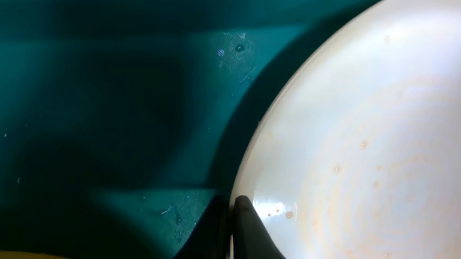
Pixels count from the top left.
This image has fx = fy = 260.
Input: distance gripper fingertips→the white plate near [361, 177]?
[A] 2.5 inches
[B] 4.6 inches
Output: [A] 2.5 inches
